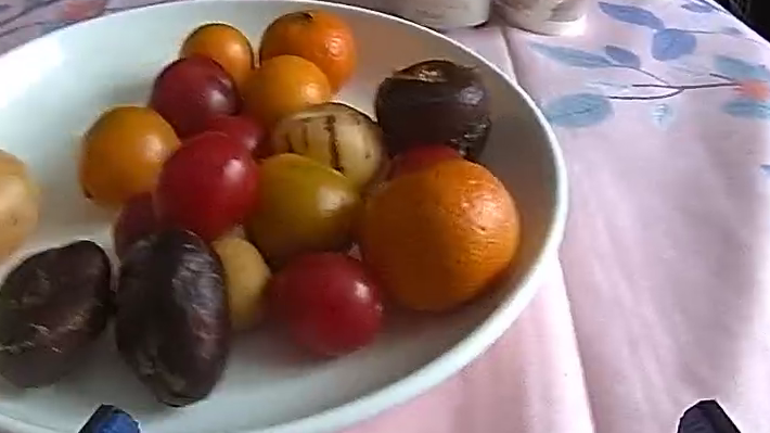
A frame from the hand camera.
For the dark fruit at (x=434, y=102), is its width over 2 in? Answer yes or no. no
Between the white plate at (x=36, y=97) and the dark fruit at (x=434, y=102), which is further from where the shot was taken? white plate
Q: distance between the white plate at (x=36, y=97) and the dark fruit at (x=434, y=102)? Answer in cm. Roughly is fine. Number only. 18
